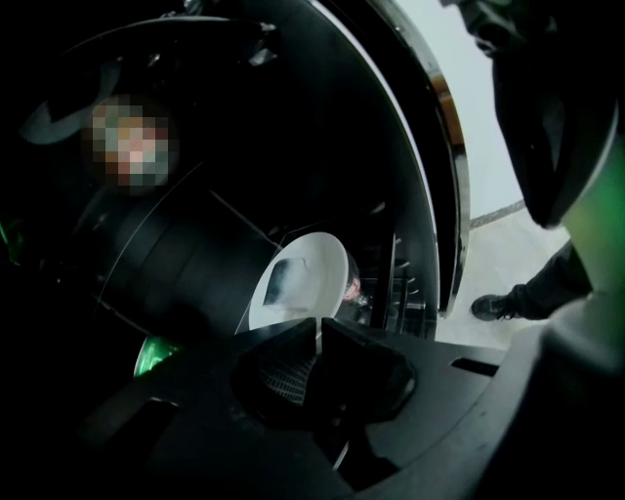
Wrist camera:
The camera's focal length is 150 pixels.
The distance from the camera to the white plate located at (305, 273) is 150 millimeters.
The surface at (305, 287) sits 144 millimeters from the camera.
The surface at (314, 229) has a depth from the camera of 245 millimeters.
